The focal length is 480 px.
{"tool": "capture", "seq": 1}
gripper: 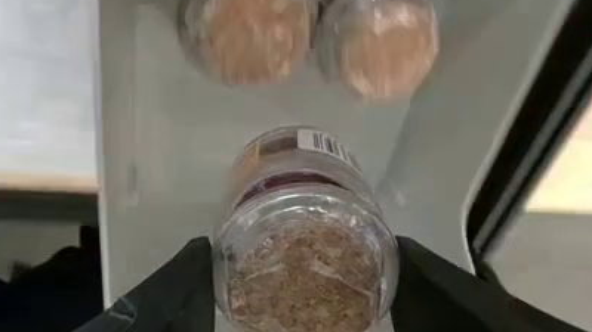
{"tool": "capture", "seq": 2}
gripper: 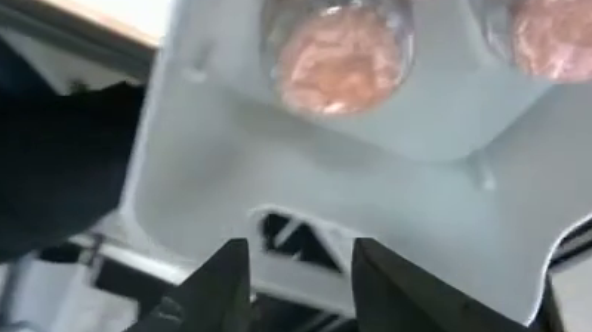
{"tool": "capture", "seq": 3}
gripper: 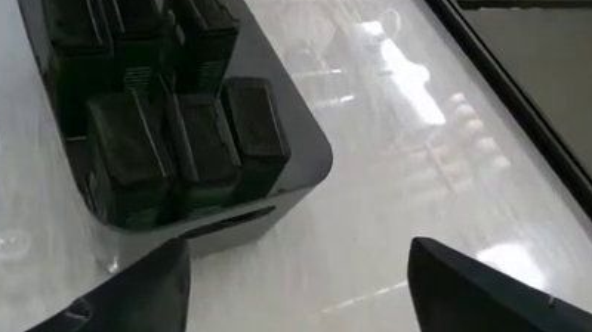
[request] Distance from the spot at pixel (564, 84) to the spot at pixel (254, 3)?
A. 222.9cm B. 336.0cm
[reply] A.
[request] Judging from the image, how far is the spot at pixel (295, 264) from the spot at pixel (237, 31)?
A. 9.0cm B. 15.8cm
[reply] B.
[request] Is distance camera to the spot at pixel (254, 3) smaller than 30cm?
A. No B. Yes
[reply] A.
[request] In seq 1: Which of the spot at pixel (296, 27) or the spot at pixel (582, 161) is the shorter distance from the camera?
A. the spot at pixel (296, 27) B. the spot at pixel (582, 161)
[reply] A.
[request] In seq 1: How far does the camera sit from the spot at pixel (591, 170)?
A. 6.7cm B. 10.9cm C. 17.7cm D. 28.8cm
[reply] D.
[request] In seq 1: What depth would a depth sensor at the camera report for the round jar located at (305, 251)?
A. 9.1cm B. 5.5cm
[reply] A.
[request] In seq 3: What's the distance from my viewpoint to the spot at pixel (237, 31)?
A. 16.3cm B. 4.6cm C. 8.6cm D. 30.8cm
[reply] D.
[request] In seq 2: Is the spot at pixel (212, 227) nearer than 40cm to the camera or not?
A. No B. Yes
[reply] B.
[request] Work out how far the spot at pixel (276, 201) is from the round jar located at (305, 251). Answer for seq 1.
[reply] 1.1cm
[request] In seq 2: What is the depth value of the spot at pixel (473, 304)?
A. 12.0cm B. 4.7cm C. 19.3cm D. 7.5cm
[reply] D.
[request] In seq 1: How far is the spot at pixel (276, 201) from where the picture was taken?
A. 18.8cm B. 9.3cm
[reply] B.
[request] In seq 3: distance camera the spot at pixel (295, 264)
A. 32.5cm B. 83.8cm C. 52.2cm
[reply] A.
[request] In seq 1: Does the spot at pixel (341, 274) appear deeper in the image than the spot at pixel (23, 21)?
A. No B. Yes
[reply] A.
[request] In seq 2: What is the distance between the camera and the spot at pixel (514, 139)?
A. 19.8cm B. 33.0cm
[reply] A.
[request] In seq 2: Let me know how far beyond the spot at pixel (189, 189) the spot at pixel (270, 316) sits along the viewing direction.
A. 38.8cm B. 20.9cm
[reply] B.
